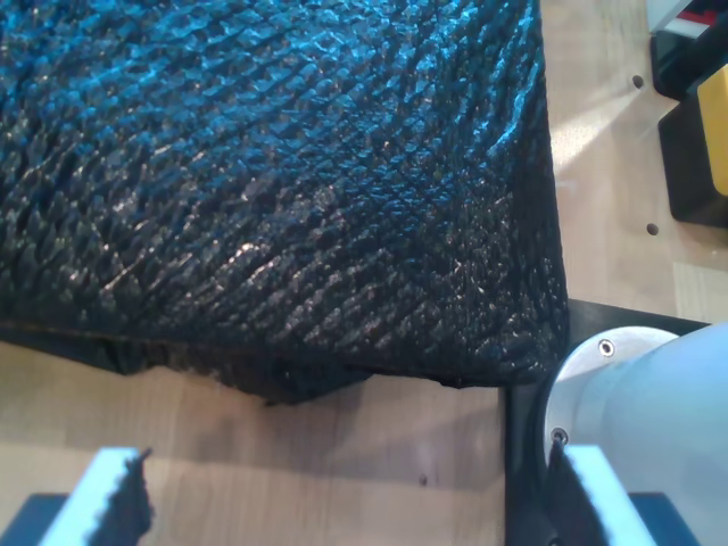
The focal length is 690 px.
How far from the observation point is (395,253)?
9.50 inches

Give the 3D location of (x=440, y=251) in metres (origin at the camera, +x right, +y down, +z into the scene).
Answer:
(0.027, -0.009, 0.247)

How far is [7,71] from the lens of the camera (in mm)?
231

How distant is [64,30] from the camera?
0.243 metres

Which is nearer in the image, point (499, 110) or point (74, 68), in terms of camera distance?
point (74, 68)

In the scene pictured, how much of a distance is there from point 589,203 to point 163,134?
249mm

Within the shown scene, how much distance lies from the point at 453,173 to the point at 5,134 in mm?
153

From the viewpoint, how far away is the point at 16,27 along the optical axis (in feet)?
0.780

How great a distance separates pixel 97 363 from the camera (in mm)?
295

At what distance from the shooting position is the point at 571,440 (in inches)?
12.79

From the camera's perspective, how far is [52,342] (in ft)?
0.947

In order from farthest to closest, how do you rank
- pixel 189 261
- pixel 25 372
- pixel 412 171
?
pixel 25 372 > pixel 412 171 > pixel 189 261

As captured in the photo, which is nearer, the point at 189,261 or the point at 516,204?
the point at 189,261

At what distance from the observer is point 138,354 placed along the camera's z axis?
29.4 centimetres

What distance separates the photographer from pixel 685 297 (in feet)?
1.275

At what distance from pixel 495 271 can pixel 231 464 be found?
0.464 feet

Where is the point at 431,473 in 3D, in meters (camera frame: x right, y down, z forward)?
(0.031, 0.090, 0.320)

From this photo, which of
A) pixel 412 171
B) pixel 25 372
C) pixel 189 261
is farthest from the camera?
pixel 25 372

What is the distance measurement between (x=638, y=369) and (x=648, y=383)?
0.018 metres

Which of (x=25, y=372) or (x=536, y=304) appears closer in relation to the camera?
(x=536, y=304)

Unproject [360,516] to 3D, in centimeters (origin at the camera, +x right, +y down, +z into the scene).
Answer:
(-0.2, 10.5, 30.6)

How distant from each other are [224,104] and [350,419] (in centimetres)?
15.1

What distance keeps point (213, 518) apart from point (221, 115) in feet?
0.539
